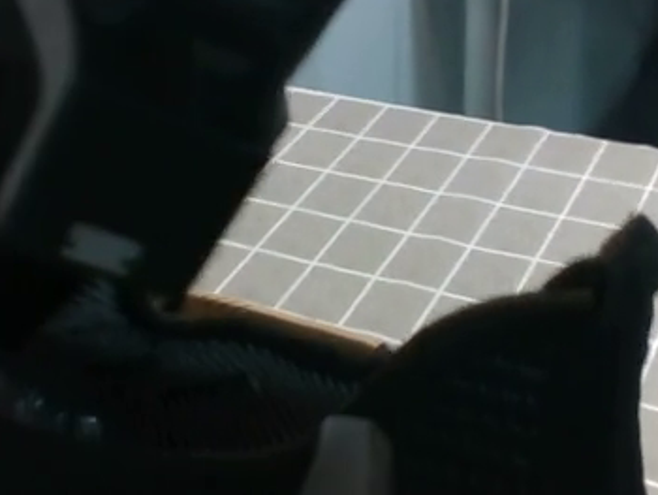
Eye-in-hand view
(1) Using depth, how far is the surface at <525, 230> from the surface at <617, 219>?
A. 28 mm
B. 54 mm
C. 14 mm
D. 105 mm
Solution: B
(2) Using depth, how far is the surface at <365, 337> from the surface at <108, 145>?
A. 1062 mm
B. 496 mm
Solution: B
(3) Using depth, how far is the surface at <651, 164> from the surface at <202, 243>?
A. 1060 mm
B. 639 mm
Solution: B
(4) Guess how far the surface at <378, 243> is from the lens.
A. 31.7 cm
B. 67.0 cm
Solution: B
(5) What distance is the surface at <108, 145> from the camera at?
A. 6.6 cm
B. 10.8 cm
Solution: B
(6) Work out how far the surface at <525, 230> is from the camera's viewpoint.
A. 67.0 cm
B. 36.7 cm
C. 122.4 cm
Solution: A
